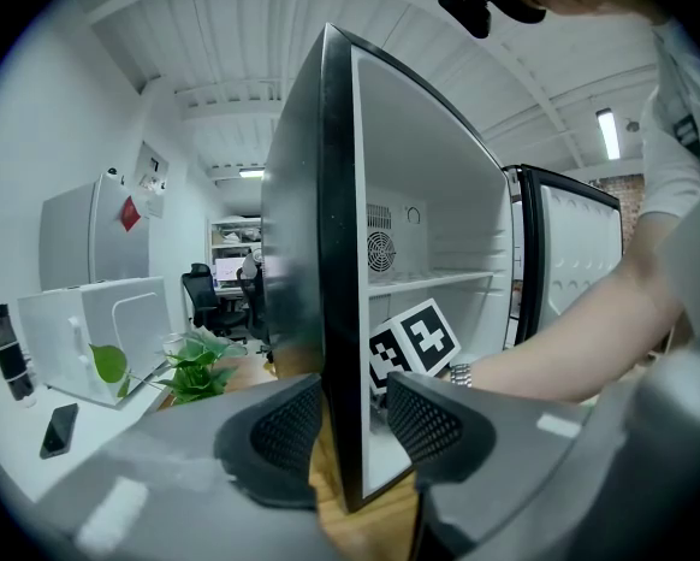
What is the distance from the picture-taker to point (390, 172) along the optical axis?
0.298m

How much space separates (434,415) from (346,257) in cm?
8.3

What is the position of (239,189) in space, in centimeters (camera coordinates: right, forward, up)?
(-226.1, 317.6, 186.4)

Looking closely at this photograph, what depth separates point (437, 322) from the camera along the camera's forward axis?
17.2 centimetres

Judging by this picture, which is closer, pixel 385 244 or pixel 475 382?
pixel 475 382

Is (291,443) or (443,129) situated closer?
(291,443)

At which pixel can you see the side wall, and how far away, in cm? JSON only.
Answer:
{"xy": [337, 271], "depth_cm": 9.2}

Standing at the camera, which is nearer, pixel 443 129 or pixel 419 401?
pixel 419 401

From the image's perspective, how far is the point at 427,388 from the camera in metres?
0.071

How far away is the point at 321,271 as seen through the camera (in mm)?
101

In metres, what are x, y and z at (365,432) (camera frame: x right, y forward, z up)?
(0.010, 0.108, -0.110)

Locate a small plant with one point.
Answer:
(191, 367)

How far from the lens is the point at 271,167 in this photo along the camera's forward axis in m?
0.166

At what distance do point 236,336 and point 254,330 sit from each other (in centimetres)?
120.8

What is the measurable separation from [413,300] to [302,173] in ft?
1.348

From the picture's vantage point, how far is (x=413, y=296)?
0.446 metres

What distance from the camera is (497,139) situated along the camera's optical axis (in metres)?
1.838

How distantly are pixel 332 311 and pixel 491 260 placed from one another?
385 mm

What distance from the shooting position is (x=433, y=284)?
7.73 inches
